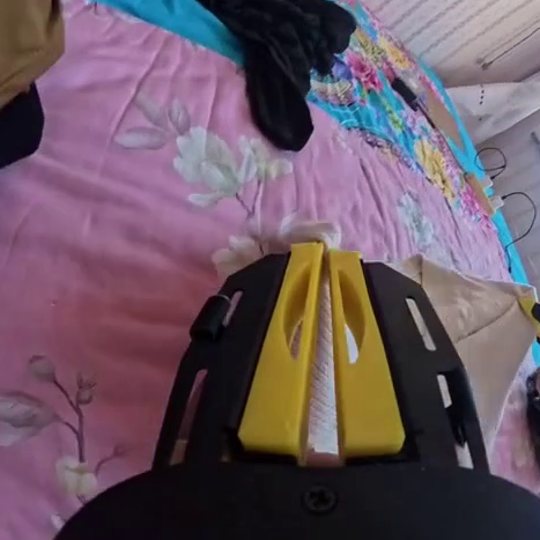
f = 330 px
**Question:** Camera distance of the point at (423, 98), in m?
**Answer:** Maybe 1.111 m.

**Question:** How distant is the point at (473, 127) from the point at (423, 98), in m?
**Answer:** About 0.901 m apart.

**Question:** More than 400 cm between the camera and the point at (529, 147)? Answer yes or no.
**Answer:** no

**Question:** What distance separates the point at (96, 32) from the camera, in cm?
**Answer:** Somewhere near 31.6 cm.

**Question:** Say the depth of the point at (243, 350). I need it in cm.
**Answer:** 8.2 cm or so.

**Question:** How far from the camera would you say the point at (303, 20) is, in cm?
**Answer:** I'd estimate 52.4 cm.

